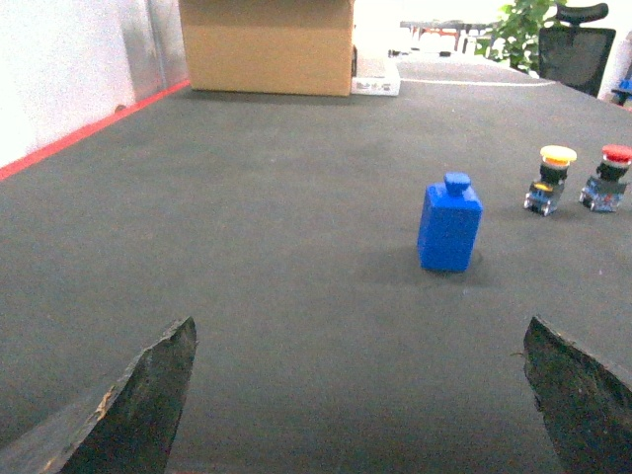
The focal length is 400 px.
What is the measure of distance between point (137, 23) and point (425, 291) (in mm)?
1066

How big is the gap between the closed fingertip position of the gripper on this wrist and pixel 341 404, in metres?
0.19

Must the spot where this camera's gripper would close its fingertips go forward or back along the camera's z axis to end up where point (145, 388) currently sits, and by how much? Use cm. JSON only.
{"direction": "back", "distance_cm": 2.0}

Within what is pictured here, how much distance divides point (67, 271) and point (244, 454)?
26.5 cm

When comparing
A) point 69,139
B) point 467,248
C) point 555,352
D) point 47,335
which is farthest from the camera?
point 69,139

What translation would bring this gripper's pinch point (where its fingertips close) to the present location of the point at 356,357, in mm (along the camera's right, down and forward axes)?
(15, 61, 202)

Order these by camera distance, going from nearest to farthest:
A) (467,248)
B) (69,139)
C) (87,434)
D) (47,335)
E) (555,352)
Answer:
(87,434), (555,352), (47,335), (467,248), (69,139)

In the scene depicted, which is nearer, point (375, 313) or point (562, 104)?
point (375, 313)

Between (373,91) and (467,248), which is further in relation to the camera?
(373,91)

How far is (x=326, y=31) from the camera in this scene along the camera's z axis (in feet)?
3.42

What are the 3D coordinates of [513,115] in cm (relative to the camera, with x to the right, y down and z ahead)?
(47.7, -33.5, 100.5)

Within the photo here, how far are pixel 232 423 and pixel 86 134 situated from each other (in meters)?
0.73

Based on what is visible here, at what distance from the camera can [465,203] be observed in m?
0.36

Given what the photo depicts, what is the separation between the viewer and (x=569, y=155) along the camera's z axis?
463 mm

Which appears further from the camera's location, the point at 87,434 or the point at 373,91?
the point at 373,91

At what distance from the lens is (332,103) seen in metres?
1.04

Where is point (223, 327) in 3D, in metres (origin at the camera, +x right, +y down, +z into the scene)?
(-0.082, 0.065, 0.325)

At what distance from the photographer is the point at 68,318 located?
33.1cm

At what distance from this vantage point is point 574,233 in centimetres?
46.2

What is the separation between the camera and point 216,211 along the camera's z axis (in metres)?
0.50

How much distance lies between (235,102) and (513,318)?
0.90 m

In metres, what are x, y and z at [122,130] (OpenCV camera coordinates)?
(-0.402, -0.232, 0.791)

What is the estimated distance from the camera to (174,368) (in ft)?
0.29

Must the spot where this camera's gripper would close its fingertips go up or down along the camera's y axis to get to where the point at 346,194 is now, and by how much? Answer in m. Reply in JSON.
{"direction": "up", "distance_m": 0.096}

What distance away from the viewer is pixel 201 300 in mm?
352

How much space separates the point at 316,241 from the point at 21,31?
633 mm

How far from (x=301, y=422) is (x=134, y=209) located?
363 millimetres
